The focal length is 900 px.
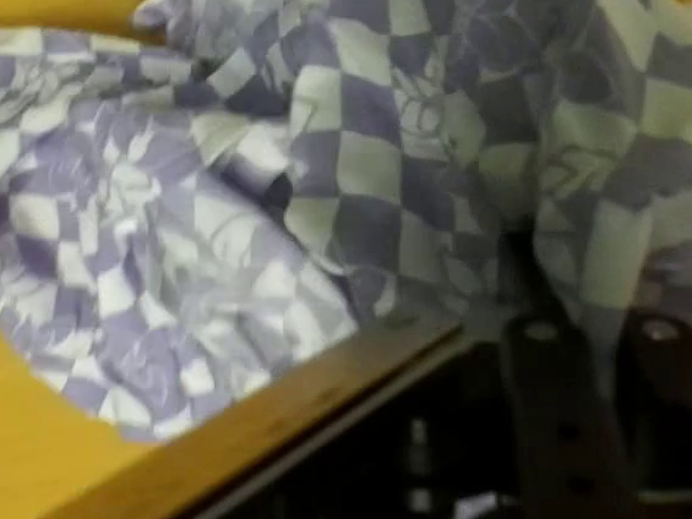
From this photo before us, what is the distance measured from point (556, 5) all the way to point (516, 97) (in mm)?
17

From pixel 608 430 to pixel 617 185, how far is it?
51 millimetres

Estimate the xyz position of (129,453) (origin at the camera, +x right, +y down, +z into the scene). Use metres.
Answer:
(-0.081, 0.073, 0.351)

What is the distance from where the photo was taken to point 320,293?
179 millimetres

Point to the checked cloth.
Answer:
(401, 104)

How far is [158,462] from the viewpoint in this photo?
0.333 ft

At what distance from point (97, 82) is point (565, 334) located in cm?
17.4

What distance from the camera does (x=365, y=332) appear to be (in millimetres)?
127

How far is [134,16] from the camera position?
0.264 metres

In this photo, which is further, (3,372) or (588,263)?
(3,372)

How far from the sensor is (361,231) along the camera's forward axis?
17.0 cm

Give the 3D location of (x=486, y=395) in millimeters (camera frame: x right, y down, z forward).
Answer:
(19, 19, 123)

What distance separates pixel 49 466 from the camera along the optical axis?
360 mm

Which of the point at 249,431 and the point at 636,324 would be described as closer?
the point at 249,431

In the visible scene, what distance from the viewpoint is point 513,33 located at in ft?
0.495

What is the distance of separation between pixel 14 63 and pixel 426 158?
0.157m

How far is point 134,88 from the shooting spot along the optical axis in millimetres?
249
